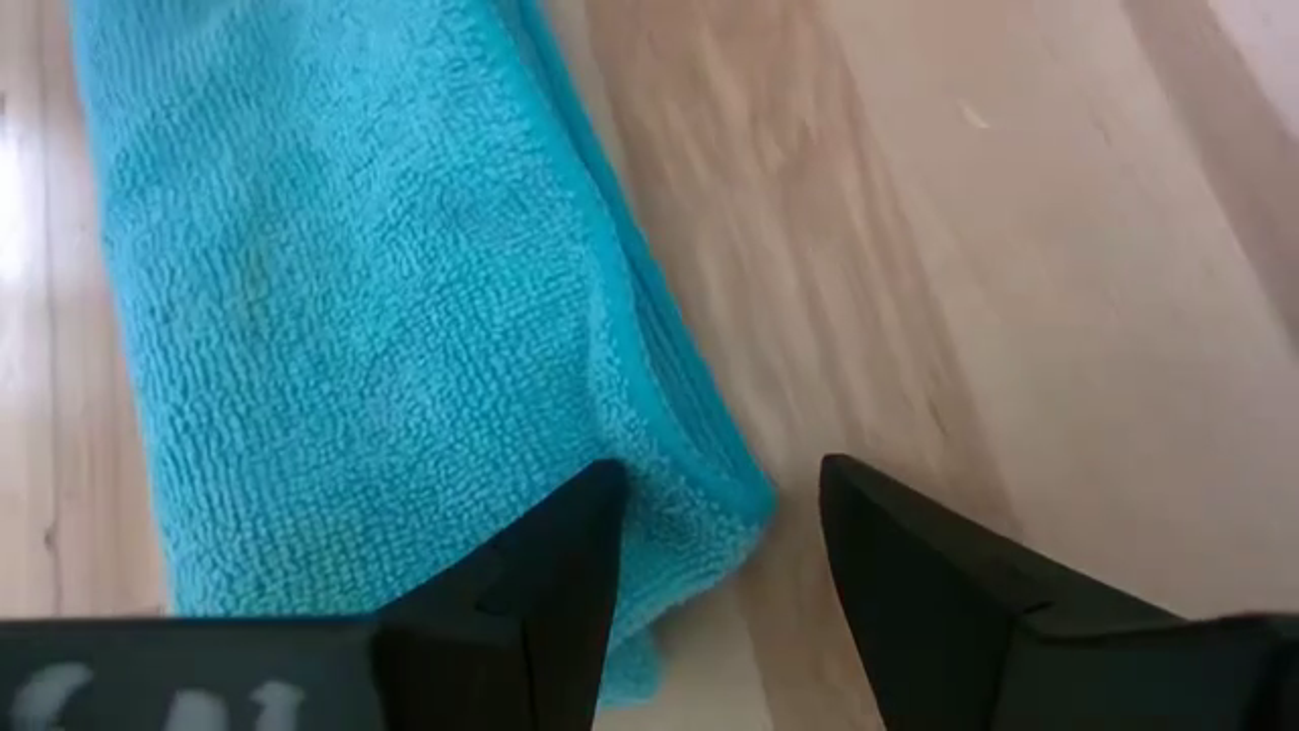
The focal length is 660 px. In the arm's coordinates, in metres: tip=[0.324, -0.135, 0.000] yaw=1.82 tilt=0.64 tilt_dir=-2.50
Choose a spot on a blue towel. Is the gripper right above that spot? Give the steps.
Blue towel: pixel (402, 334)
Going straight down, the gripper lands at: (716, 488)
Offset right in the image ≈ -0.058 m
Offset up in the image ≈ 0.029 m
Image right, in the arm's axes = (cos(yaw), sin(yaw)) = (cos(1.82), sin(1.82)) = (-0.247, 0.969)
Image up, in the arm's axes = (-sin(yaw), cos(yaw)) = (-0.969, -0.247)
Move = offset right × image right + offset up × image up = -0.058 × (-0.247, 0.969) + 0.029 × (-0.969, -0.247) = (-0.014, -0.063) m
Goal = tip + move = (0.324, -0.135) + (-0.014, -0.063) = (0.310, -0.198) m
Length of the move = √((-0.014)² + (-0.063)²) = 0.065 m
Lined up (within 0.02 m)? 0.065 ≥ 0.02, so no
